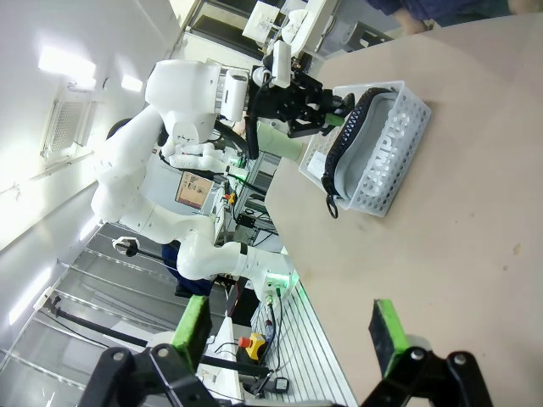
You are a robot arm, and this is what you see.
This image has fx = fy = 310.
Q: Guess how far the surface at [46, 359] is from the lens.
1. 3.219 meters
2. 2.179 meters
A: 2.
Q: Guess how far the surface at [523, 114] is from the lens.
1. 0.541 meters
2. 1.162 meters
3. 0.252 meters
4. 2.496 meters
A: 3.
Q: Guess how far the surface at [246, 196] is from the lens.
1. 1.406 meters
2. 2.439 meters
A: 2.
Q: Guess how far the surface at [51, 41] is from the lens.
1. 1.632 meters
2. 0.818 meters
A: 1.
